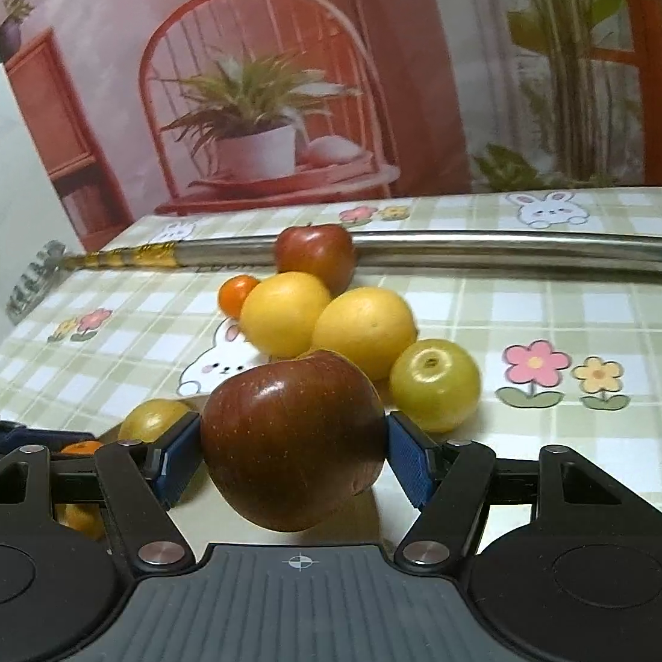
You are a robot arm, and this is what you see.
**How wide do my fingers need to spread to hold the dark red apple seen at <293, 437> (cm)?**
5.6

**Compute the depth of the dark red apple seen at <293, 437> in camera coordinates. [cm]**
11.9

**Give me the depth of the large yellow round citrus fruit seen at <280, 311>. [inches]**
11.1

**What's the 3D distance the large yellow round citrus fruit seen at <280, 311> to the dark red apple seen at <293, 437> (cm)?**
16.8

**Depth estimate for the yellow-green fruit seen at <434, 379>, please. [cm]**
20.6

